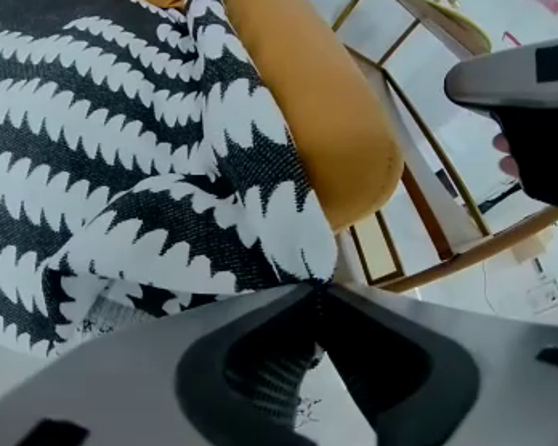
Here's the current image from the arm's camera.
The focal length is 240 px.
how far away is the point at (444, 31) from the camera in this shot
25.1 centimeters
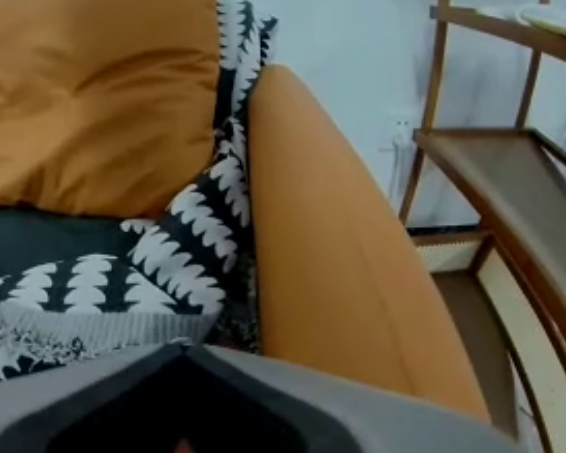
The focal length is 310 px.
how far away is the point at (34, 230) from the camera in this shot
33.9 centimeters
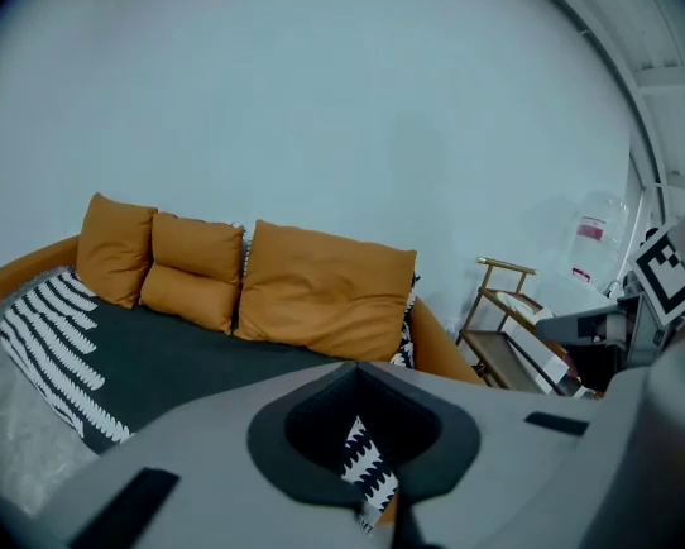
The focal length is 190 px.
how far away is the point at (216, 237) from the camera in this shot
50.4 centimeters
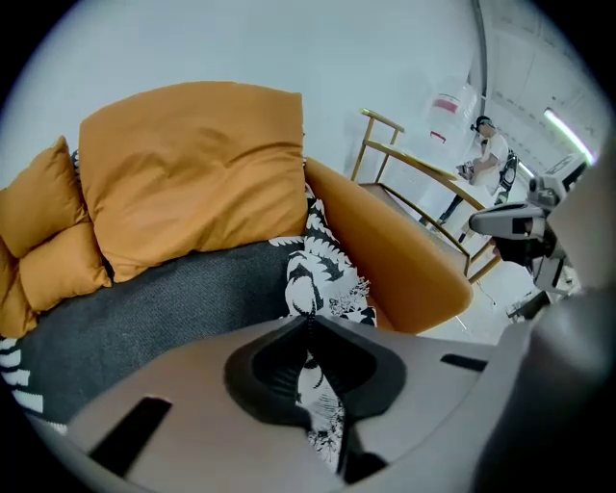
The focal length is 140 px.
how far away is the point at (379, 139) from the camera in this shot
63.0 centimeters
